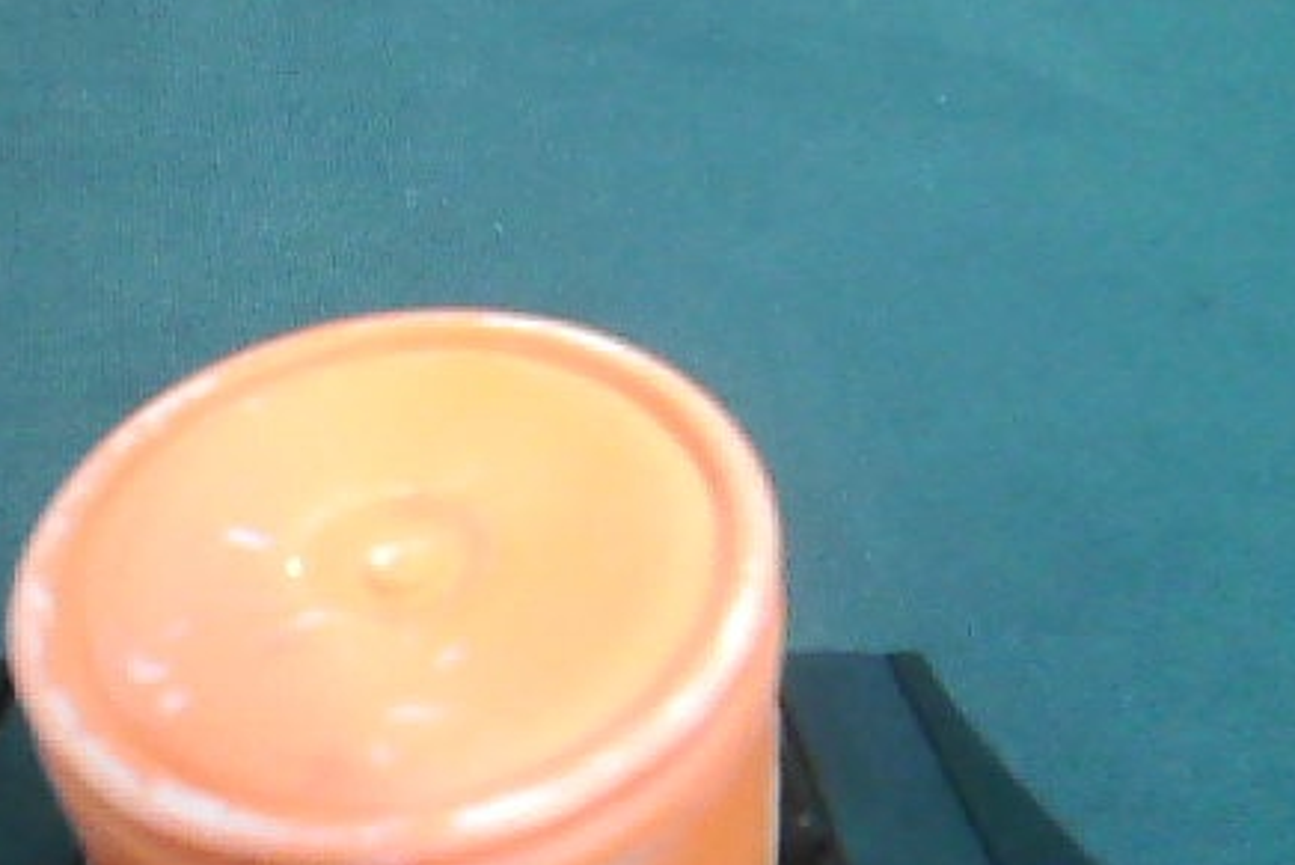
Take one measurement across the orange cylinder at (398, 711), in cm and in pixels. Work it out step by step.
Real span ≈ 4.0 cm
Endpoints: (28, 711), (776, 711)
Span in the image = 776 − 28 = 748 px
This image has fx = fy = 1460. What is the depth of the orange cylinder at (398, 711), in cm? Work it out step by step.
Depth = focal length × real span / span in the image = 1460 × 4.0 / 748 = 7.8 cm
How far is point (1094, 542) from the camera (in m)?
0.49
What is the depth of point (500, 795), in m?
0.07
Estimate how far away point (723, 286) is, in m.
0.55
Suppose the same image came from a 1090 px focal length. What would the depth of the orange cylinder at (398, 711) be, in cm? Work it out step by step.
Depth = focal length × real span / span in the image = 1090 × 4.0 / 748 = 5.8 cm
